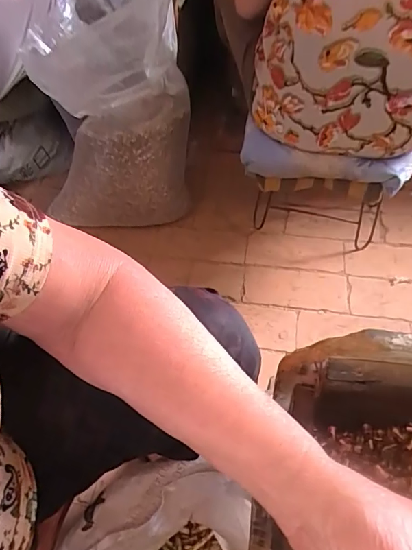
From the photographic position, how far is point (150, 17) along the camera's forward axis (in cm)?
82.9

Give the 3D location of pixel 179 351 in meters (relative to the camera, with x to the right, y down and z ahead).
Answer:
(-0.019, 0.054, 0.294)

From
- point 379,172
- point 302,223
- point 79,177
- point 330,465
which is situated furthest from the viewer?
point 302,223

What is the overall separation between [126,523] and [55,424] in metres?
0.179

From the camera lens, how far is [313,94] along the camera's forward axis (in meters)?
0.768

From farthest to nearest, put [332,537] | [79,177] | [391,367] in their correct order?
[79,177], [391,367], [332,537]

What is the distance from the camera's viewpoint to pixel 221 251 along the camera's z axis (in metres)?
1.115

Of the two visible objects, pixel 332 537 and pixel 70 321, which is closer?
pixel 332 537

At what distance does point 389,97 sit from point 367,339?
62.6 centimetres

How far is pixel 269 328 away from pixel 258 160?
366 mm

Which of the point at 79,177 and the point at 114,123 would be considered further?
the point at 79,177

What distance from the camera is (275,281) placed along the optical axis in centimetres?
104.0

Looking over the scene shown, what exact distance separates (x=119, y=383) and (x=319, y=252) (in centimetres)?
86.5

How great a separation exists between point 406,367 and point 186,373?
0.493 ft

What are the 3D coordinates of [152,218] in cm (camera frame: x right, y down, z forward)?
(-14.0, -14.6, 110.0)

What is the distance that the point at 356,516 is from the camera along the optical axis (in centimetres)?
21.3

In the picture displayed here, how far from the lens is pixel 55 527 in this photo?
1.596ft

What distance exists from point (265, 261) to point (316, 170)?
280mm

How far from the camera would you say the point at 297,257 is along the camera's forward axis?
108.6 cm

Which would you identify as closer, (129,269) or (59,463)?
(129,269)

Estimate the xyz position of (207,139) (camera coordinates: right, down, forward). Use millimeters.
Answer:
(2, -413, 1316)

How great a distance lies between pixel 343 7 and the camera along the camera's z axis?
67.6 cm

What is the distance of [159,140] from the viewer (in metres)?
0.945
